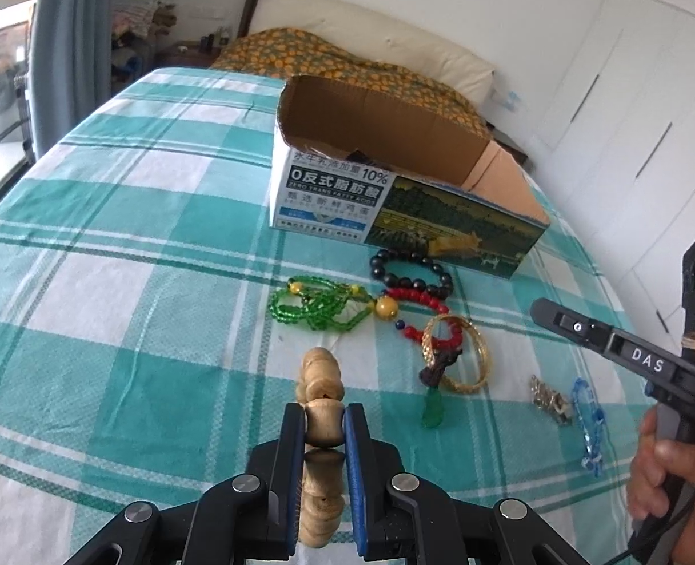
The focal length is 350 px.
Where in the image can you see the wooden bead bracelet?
[320, 386]

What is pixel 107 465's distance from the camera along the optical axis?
0.133 metres

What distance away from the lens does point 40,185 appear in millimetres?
248

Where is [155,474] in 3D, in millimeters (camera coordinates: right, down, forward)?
(-98, 96, 142)

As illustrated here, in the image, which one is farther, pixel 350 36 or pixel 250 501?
pixel 350 36

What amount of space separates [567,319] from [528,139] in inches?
121.24

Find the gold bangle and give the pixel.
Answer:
[462, 357]

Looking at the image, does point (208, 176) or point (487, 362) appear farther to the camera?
point (208, 176)

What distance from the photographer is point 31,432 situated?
12.3cm

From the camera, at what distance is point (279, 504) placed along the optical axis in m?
0.067

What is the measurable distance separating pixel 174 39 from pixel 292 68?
0.990 m

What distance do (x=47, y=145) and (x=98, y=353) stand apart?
176.2 centimetres

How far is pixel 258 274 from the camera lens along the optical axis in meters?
0.261

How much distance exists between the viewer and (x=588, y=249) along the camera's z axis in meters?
1.952

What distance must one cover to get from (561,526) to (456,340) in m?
0.183

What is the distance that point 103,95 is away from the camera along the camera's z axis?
4.342 ft

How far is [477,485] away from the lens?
0.649ft

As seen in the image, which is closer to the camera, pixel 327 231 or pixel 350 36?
pixel 327 231

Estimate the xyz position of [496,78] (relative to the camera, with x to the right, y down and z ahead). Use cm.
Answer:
(116.9, -160.4, 223.6)
